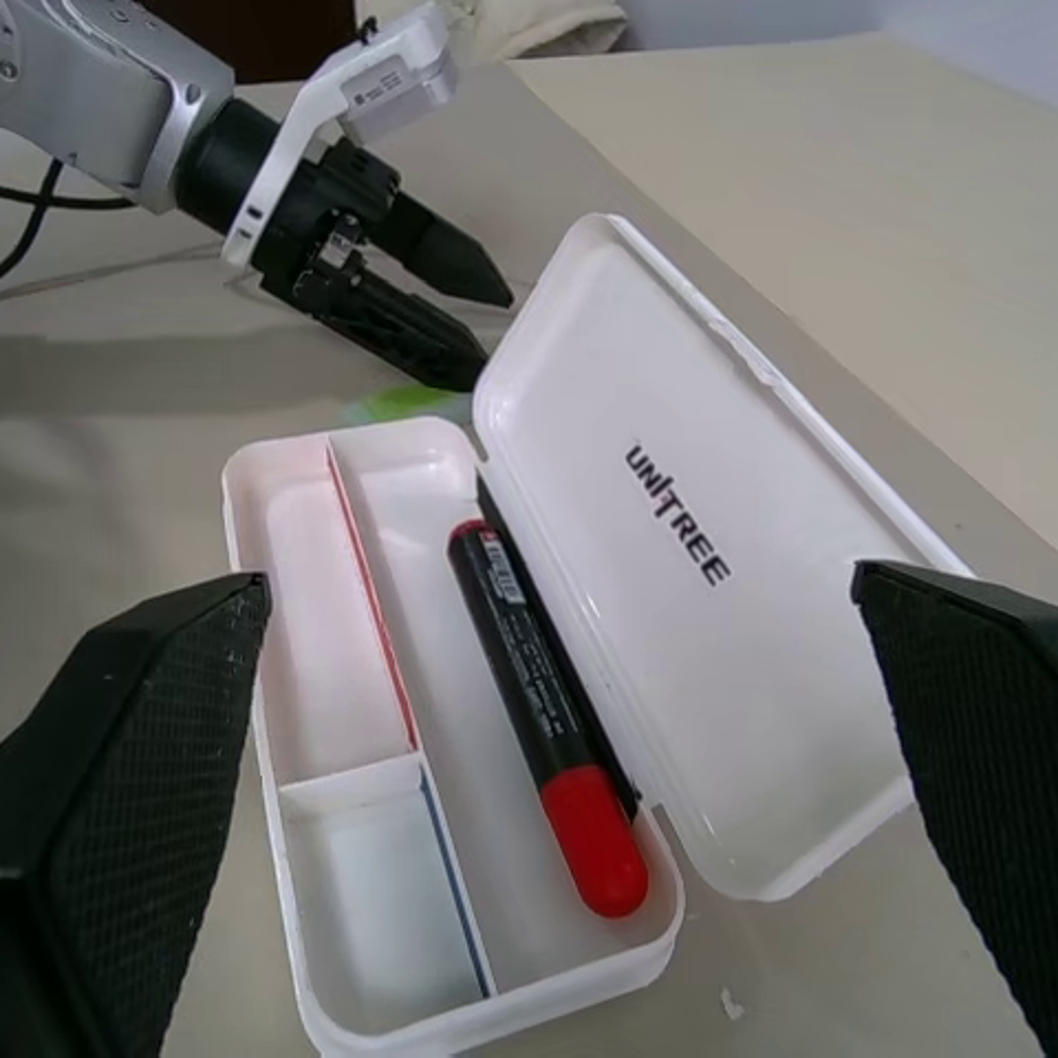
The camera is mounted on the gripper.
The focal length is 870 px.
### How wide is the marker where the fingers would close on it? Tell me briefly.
Looks like 17 mm.

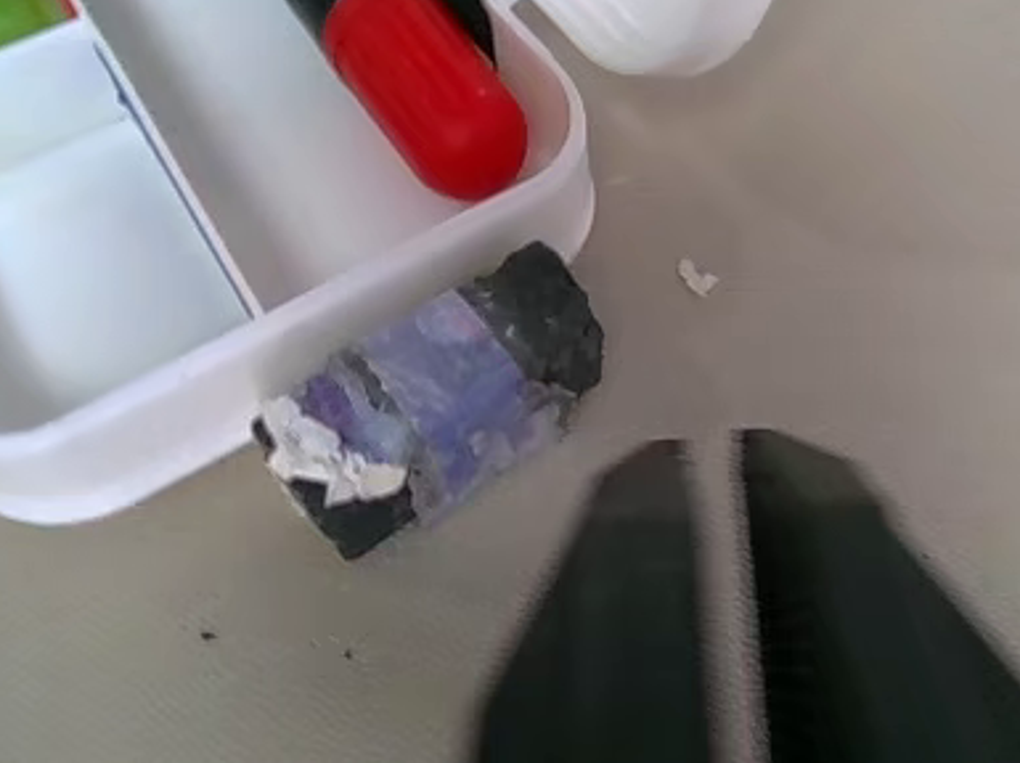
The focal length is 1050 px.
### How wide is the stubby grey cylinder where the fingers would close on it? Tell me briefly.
Looks like 21 mm.

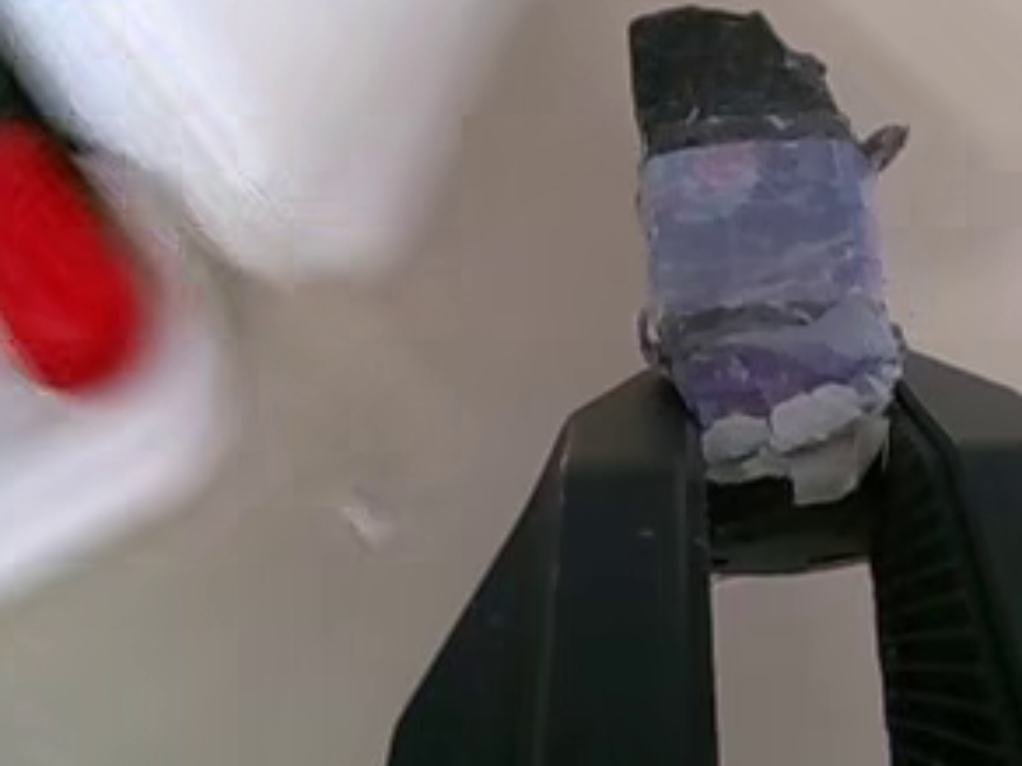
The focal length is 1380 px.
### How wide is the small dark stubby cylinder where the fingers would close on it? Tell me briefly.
Looks like 15 mm.

